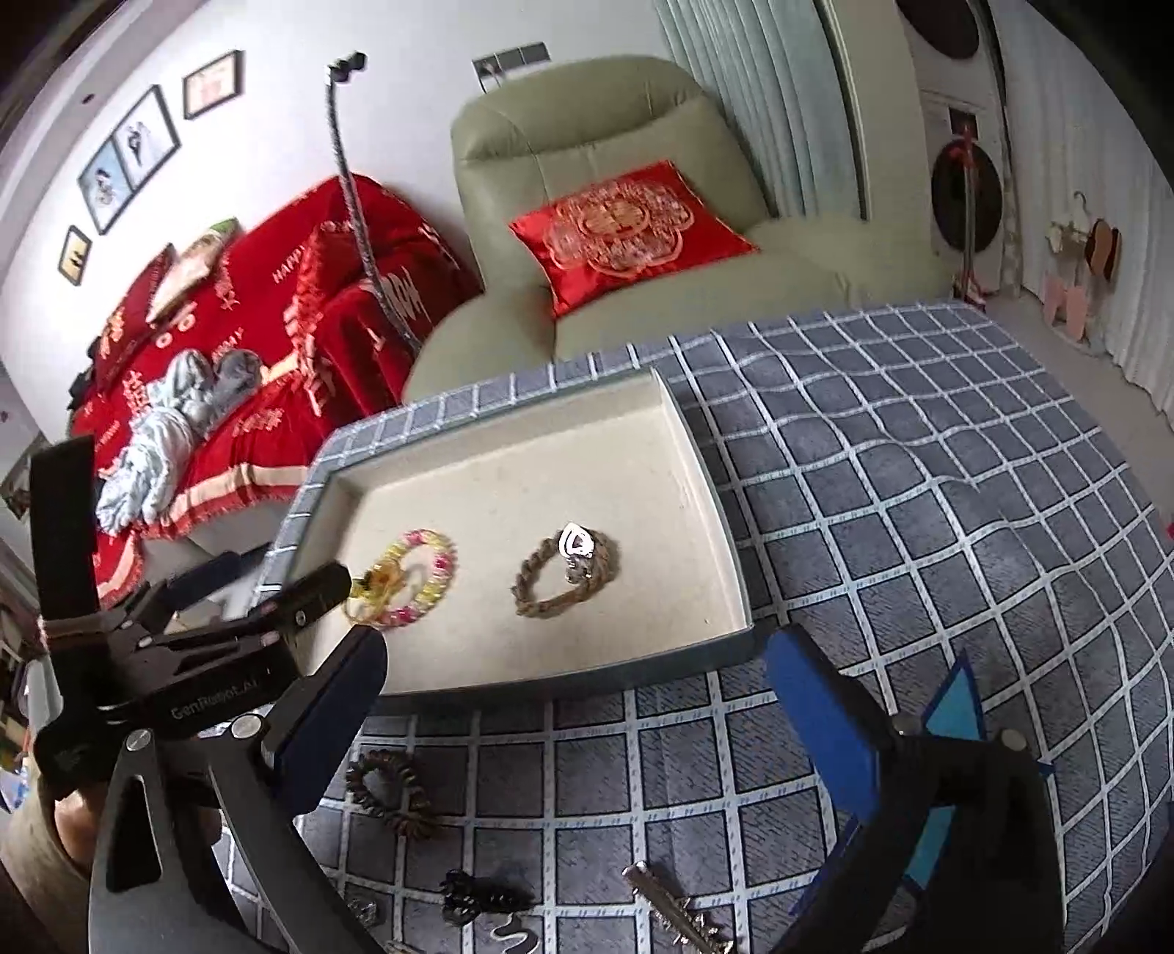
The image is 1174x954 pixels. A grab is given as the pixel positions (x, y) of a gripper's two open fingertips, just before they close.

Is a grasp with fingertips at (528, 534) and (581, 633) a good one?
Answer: Yes

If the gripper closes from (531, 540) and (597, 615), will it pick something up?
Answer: Yes

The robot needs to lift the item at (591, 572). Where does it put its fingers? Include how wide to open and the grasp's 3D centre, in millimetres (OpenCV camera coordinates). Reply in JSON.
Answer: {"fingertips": [[504, 606], [617, 539]], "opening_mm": 74, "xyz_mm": [-8, 40, 250]}

